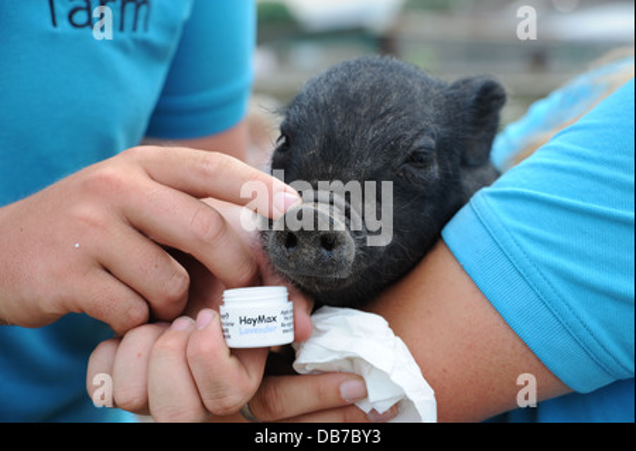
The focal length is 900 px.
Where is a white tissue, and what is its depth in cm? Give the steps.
Location: (368, 362)
Endpoints: (311, 317), (436, 412)
Span in the image = sqrt((436 - 311)^2 + (412 - 317)^2) = 157 px
Actual span ≈ 7.9 cm
Depth = focal length * actual span / span in the image = 900 * 7.9 / 157 = 45.3 cm
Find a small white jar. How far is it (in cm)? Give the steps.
Location: (257, 317)
Endpoints: (221, 317), (293, 317)
Span in the image = 293 - 221 = 72 px
Actual span ≈ 3.3 cm
Depth = focal length * actual span / span in the image = 900 * 3.3 / 72 = 41.2 cm
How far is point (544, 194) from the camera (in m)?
0.458
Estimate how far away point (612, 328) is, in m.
0.435
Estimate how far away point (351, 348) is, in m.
0.449
